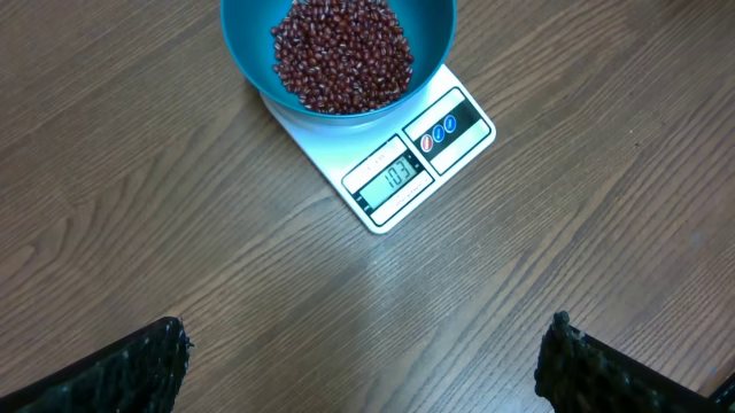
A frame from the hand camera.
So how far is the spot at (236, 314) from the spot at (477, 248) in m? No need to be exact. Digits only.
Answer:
0.23
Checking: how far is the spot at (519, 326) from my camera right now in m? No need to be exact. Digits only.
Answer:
0.34
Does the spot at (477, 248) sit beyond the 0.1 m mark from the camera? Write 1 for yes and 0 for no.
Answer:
1
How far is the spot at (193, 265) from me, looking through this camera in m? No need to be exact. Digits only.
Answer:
0.34
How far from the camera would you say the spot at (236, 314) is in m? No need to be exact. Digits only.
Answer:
0.33
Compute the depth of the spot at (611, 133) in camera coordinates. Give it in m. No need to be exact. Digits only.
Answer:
0.37
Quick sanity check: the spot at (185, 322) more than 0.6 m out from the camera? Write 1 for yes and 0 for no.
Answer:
0
